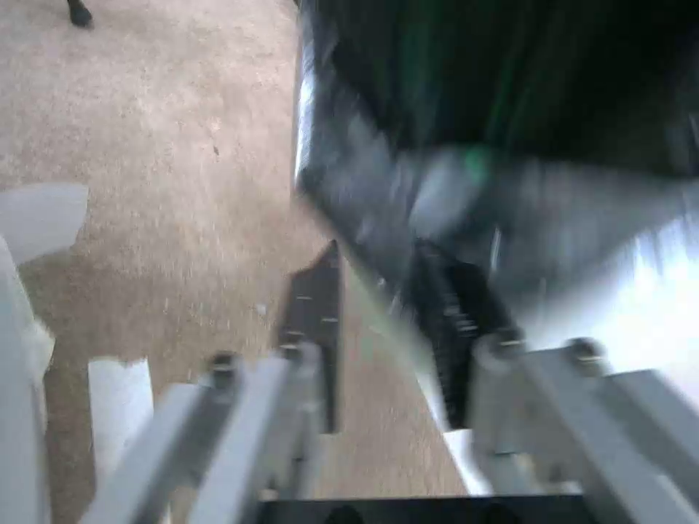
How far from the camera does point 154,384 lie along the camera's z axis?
37.6cm

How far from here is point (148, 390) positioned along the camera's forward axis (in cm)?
37.0

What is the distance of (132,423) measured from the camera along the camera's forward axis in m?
0.350
